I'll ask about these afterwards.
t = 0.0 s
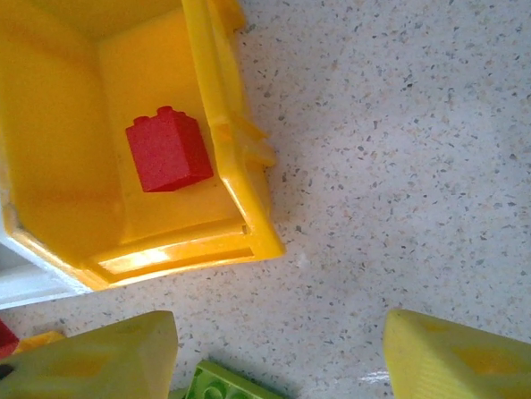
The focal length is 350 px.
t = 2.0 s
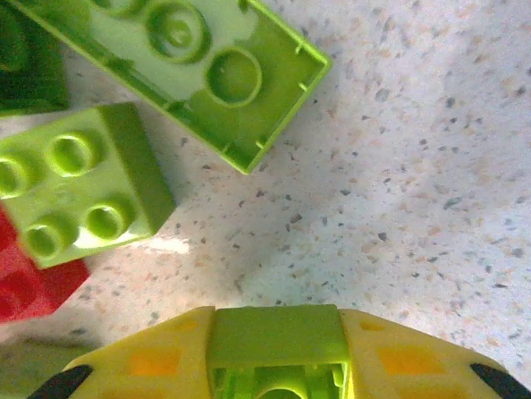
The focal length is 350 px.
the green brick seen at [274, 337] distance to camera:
78 mm
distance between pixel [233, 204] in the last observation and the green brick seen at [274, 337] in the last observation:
38 mm
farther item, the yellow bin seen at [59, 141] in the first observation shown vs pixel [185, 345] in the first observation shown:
pixel [185, 345] in the first observation shown
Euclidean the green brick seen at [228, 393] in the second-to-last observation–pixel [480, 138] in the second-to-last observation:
204 mm
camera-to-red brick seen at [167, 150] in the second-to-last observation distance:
193 mm
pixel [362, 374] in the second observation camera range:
61 mm
